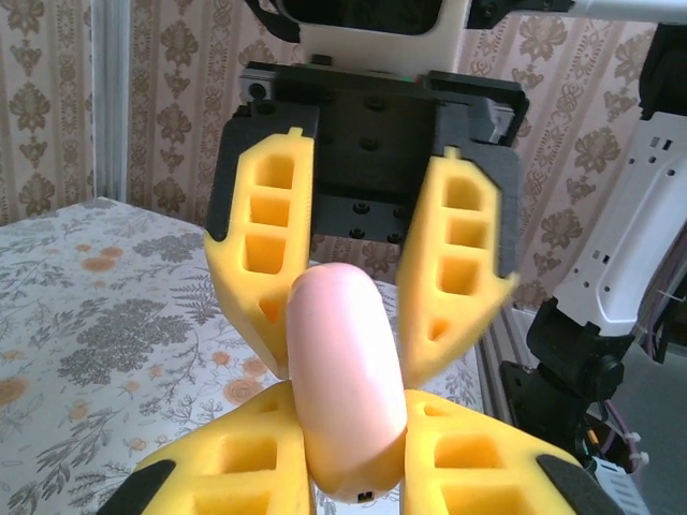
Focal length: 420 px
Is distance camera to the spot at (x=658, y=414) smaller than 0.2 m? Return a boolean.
False
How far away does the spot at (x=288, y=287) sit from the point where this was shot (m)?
0.10
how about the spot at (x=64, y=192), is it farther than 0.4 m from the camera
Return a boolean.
True
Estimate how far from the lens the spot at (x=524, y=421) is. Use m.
0.46
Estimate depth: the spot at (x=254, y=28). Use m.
0.67
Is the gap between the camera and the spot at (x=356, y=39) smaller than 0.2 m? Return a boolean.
True
